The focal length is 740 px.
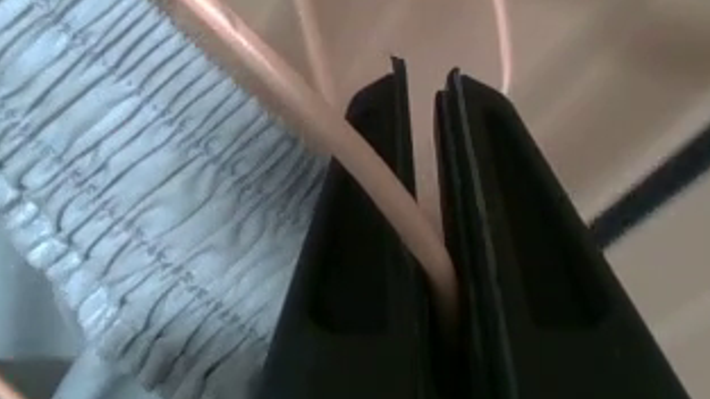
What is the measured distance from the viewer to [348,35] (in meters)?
0.705

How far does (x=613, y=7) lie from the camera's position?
62.3 cm

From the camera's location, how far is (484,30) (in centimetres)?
66.9

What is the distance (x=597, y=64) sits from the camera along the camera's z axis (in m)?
0.676

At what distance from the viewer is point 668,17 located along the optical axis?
24.59 inches

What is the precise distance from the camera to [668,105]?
710 millimetres

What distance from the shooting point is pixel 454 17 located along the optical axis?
2.176 ft

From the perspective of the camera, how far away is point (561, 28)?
648 mm

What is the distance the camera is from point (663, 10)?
0.620 meters
